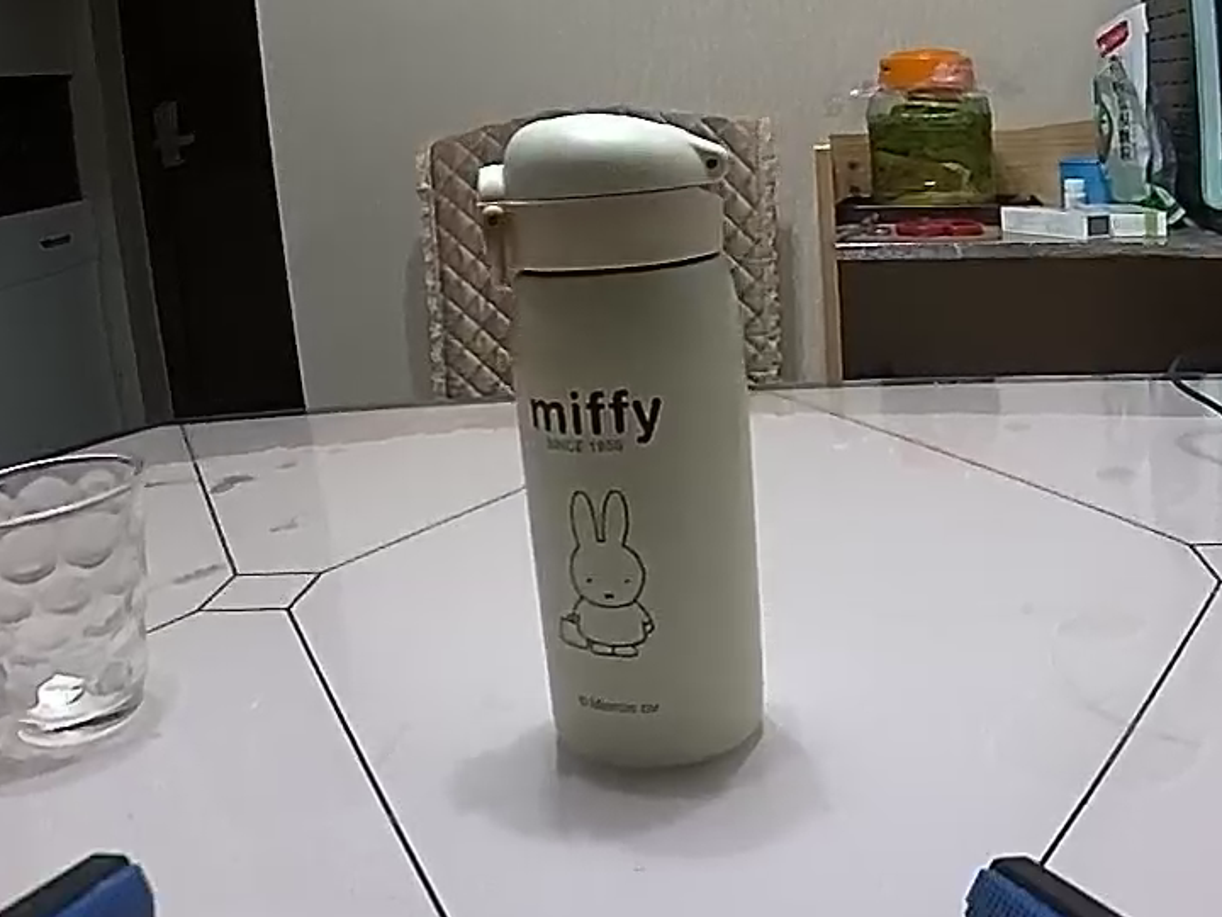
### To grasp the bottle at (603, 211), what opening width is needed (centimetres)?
about 6.4 centimetres

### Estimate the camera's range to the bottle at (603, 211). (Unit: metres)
about 0.325 metres

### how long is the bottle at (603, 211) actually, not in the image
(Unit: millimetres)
about 189 millimetres

